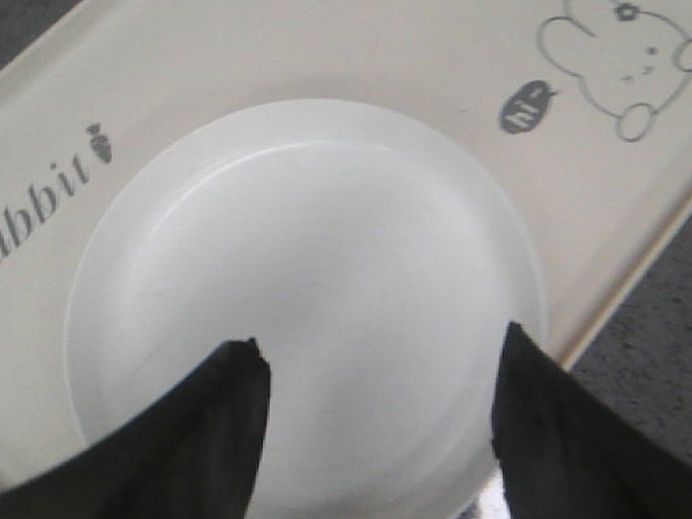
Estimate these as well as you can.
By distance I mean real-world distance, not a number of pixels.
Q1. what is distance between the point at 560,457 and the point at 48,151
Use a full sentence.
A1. Between the point at 560,457 and the point at 48,151, the distance is 270 mm.

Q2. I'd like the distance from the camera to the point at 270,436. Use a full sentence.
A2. The camera sees the point at 270,436 at a depth of 264 mm.

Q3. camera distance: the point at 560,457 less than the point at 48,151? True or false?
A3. true

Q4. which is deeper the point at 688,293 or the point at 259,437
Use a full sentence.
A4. For the point at 688,293 versus the point at 259,437, the deeper object is the point at 688,293.

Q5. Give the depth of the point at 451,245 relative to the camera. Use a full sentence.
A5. From the viewpoint of this photo, the point at 451,245 is 279 mm away.

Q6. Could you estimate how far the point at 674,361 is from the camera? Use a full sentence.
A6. Judging by eye, the point at 674,361 is 273 mm from the camera.

